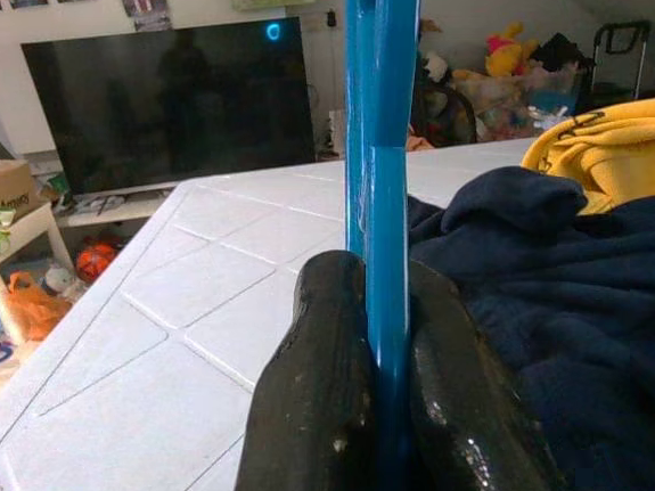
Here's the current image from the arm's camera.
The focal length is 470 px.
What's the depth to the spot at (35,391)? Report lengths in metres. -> 0.278 metres
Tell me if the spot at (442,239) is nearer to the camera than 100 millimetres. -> no
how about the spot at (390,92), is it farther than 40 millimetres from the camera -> yes
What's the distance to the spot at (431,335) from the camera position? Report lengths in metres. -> 0.066 metres
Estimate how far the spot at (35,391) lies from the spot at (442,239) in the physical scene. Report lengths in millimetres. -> 255 millimetres
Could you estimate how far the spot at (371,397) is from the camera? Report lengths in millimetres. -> 61 millimetres
